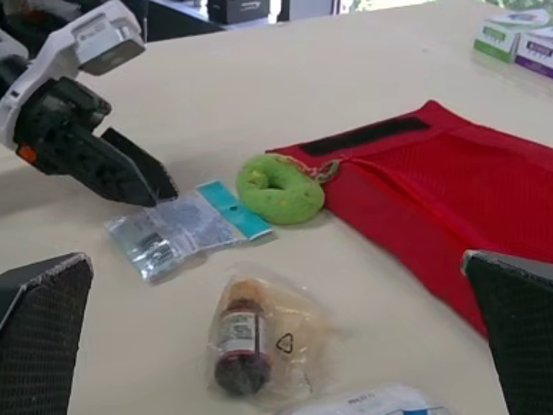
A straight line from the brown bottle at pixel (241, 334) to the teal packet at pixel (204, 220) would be 13 cm long.
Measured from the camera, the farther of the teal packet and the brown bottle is the teal packet.
